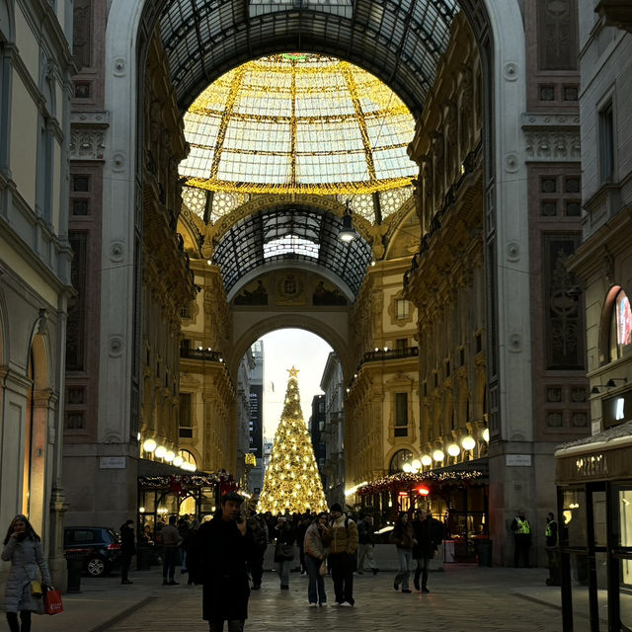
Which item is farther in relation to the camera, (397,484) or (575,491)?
(397,484)

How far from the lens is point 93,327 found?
34531mm

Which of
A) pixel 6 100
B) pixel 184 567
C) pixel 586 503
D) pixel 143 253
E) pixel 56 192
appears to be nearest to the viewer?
pixel 586 503

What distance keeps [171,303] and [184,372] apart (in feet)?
62.9

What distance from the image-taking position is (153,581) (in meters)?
30.0

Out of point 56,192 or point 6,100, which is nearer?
point 6,100

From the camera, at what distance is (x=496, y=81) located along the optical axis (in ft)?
117

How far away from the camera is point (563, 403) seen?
3394 centimetres

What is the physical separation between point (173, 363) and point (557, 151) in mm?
26196

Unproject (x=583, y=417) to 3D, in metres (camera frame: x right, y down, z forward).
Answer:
(7.41, 2.81, 33.88)

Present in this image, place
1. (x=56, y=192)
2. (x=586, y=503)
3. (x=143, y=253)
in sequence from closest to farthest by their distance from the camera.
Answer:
(x=586, y=503), (x=56, y=192), (x=143, y=253)

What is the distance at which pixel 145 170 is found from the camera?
3978 centimetres

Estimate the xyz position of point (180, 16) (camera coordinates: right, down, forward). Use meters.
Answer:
(-5.51, -12.16, 49.56)

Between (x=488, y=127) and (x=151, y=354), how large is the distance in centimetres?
1646

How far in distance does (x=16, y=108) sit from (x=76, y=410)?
15.1m

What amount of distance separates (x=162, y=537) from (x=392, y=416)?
44.4 meters

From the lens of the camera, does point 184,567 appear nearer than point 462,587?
No

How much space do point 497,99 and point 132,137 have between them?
10.7 metres

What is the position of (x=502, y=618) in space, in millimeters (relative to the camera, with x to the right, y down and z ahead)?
(2838, 4614, 18625)

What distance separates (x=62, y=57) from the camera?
2412 centimetres

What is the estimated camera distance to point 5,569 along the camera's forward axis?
1961 cm

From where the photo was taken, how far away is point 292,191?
76562 millimetres

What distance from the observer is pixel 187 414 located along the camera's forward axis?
239 feet
